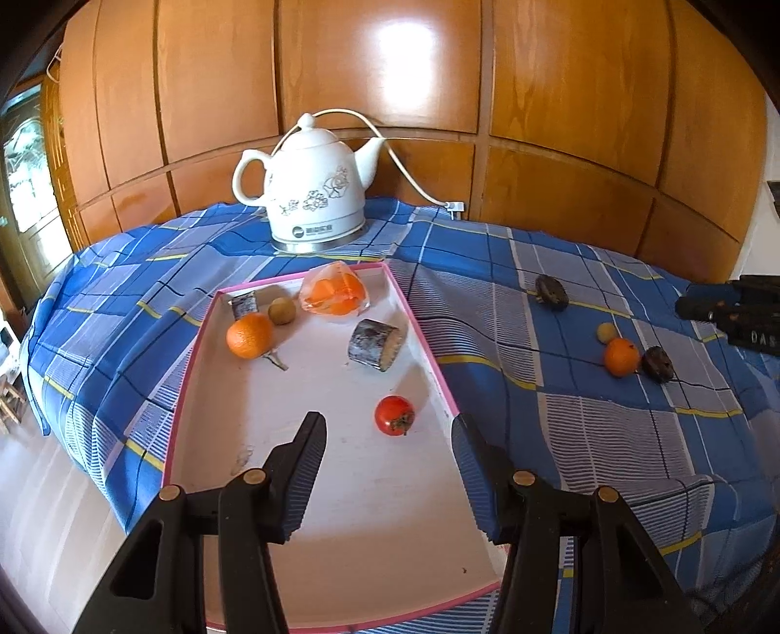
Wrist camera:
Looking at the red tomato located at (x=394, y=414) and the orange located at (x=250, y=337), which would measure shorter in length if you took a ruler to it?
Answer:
red tomato
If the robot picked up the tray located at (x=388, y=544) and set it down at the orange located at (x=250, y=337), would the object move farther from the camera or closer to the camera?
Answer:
farther
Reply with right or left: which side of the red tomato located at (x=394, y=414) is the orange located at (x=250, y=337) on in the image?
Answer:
left
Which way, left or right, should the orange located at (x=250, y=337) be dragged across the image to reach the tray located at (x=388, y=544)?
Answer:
right
